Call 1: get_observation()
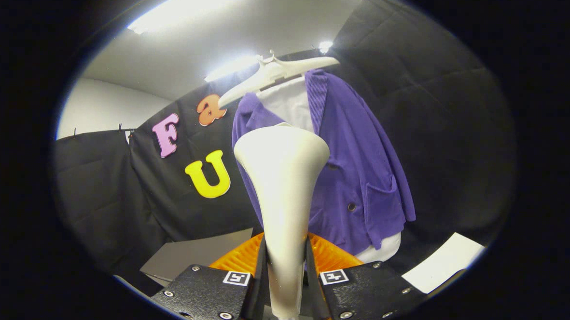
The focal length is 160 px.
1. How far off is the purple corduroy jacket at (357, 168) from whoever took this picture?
~32.4 cm
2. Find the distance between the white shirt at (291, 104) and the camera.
~35.9 cm
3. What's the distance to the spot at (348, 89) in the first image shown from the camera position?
~29.7 cm
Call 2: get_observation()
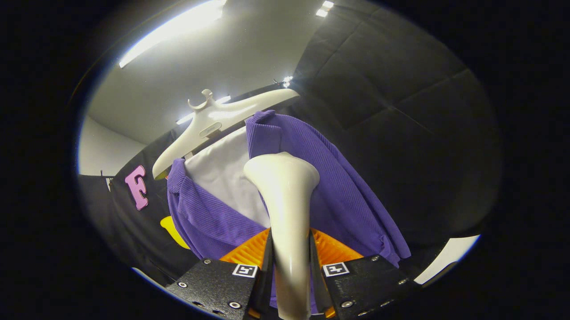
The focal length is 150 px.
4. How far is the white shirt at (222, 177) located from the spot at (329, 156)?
~15.0 cm
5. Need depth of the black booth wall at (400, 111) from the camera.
~43.3 cm
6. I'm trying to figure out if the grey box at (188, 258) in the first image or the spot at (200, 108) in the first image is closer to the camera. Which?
The grey box at (188, 258) in the first image
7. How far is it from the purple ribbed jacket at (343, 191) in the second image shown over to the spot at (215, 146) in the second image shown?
~19.2 cm
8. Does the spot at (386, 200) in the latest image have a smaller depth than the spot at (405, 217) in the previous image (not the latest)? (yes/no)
No
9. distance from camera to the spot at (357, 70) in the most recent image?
~46.8 cm
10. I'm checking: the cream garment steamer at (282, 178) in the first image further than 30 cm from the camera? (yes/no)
No
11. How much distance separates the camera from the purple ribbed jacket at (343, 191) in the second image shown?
~16.1 cm
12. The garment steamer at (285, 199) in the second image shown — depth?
~12.5 cm
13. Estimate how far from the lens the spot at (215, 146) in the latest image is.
~19.8 cm
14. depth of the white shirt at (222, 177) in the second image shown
~19.8 cm
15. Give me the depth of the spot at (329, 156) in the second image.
~16.5 cm
